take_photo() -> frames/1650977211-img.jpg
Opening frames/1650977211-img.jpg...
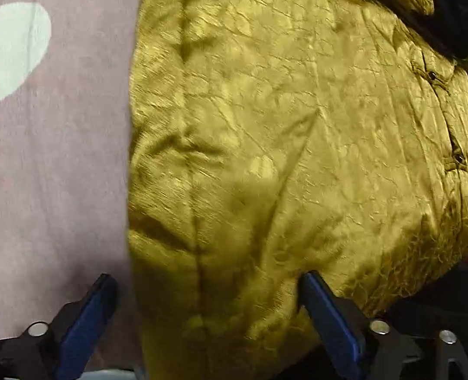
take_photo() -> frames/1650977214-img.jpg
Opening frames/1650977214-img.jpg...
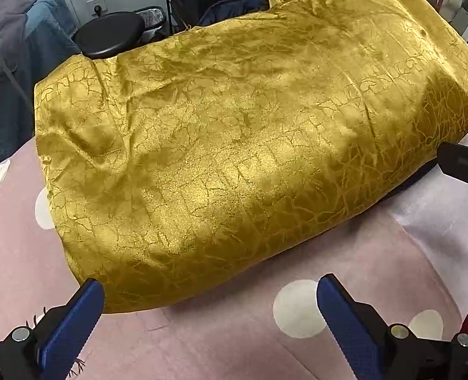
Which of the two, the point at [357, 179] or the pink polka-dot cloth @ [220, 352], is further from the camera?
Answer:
The pink polka-dot cloth @ [220, 352].
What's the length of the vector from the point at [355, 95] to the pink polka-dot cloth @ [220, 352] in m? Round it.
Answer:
0.30 meters.
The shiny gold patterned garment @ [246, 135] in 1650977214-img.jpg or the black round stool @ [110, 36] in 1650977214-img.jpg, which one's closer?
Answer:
The shiny gold patterned garment.
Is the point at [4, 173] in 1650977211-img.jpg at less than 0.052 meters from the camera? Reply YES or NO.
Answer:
NO.
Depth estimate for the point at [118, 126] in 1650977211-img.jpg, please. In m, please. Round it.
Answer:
0.11 meters.
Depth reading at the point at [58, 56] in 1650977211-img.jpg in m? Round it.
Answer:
0.09 meters.
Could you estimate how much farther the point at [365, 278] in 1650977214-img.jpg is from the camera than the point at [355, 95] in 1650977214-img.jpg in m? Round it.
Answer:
0.09 meters.
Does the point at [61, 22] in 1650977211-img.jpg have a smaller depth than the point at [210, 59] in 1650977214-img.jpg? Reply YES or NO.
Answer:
YES.
